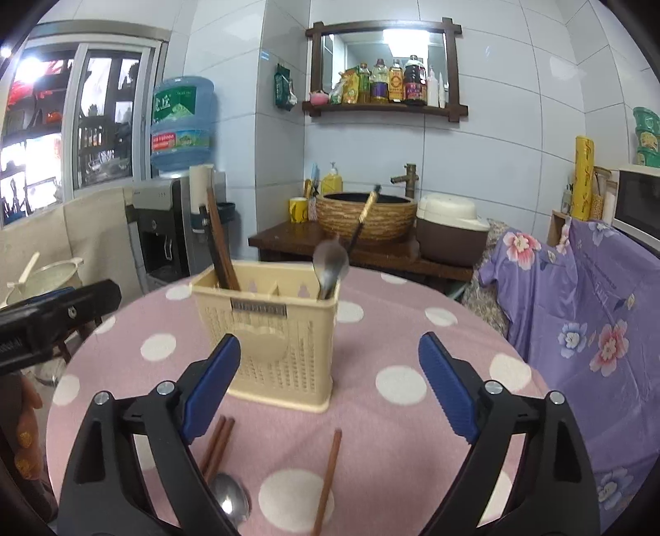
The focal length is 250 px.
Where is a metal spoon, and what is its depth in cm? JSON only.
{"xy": [331, 257], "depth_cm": 23.2}
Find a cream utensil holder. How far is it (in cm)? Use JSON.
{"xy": [285, 330], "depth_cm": 21.9}
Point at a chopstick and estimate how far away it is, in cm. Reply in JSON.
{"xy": [338, 432], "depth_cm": 23.5}
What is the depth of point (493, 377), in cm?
29.3
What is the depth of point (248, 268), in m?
0.277
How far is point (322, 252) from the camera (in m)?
0.235
